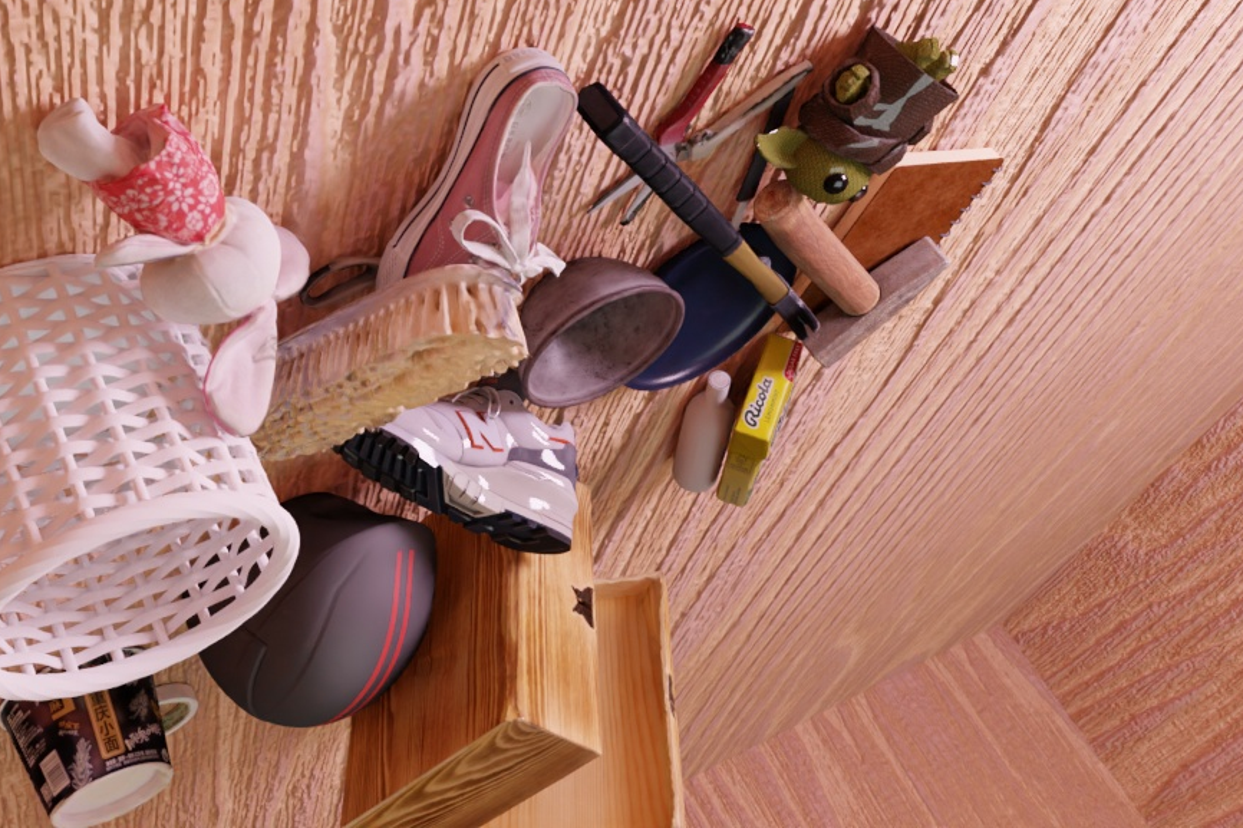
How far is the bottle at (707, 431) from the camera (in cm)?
137.3
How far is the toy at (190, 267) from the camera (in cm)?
72.0
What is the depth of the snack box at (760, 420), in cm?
137.2
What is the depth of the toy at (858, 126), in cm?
100.4
